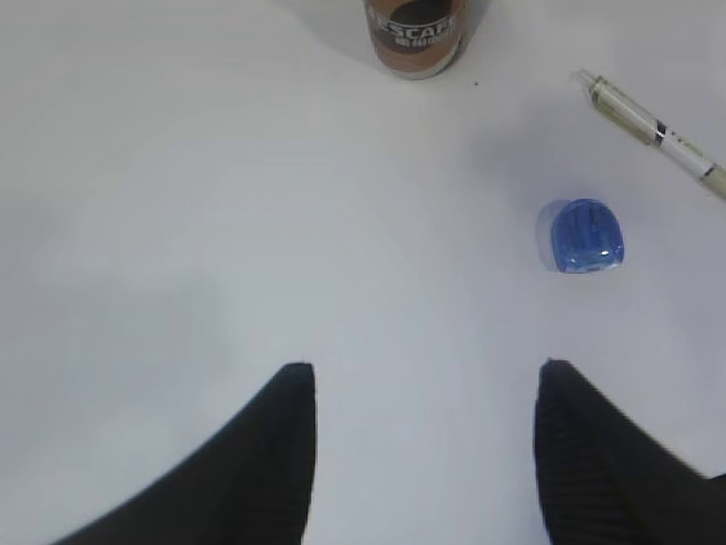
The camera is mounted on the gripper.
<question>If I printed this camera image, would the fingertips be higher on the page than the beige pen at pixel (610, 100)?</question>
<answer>No.</answer>
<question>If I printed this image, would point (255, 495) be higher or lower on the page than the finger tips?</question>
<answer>In the image, point (255, 495) appears lower than the finger tips.</answer>
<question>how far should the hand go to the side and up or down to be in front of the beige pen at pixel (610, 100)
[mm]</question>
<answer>Approximately 111 millimetres right and 15 millimetres up.</answer>
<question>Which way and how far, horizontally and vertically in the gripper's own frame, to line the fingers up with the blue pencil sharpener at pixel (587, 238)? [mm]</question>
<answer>It's 92 millimetres right and 52 millimetres down.</answer>
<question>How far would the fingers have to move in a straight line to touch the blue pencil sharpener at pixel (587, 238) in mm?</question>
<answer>Approximately 252 millimetres.</answer>
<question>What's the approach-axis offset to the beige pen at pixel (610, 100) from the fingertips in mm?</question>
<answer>Something like 281 millimetres.</answer>
